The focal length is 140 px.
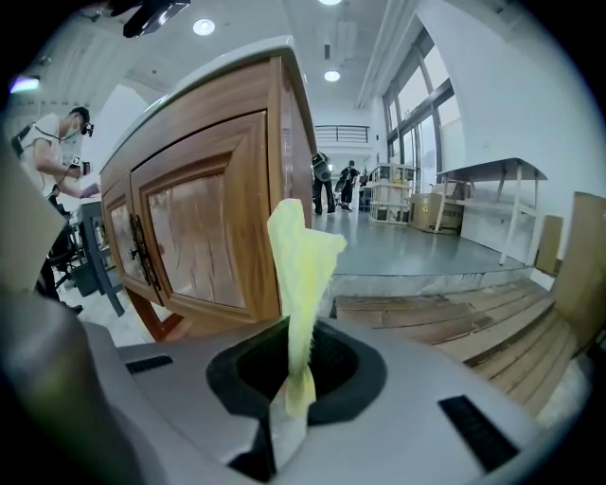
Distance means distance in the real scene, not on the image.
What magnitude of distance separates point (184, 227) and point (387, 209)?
7.806ft

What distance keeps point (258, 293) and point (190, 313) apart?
166 mm

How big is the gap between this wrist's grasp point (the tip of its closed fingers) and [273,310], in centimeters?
7.0

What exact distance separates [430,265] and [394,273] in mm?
281

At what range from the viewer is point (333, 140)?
479.7 centimetres

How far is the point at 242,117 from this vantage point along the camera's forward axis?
0.336ft

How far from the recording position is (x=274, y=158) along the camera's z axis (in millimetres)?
111

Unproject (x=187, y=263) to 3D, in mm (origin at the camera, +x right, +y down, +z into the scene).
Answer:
(-170, 28, 176)

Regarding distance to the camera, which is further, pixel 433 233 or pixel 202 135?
pixel 433 233

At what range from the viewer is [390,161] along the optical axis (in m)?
3.878

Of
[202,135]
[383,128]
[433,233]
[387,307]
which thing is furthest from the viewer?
[383,128]

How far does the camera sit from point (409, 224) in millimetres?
1831

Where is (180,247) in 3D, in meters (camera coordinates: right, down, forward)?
(-0.176, 0.004, 0.169)

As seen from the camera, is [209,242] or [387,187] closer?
[209,242]

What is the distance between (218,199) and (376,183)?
240.8cm

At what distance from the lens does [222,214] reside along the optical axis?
5.60 inches

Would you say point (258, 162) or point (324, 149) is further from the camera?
point (324, 149)

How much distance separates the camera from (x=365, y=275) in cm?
54.6

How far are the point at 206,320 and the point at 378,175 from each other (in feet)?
8.022

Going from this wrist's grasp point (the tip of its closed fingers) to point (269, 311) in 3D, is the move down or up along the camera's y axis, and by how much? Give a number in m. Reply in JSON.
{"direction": "down", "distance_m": 0.029}

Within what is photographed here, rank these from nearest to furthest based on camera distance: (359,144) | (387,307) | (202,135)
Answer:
(202,135)
(387,307)
(359,144)

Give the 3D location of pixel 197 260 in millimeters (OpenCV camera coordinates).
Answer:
(-144, 20, 170)

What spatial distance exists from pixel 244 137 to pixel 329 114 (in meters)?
6.821

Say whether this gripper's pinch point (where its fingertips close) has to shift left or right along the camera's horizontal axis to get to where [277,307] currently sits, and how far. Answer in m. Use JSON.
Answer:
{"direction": "left", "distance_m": 0.022}

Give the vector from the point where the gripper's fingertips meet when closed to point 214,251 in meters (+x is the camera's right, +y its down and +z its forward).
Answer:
(-0.101, -0.045, 0.053)

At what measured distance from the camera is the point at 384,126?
12.152 ft

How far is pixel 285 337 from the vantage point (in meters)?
0.086
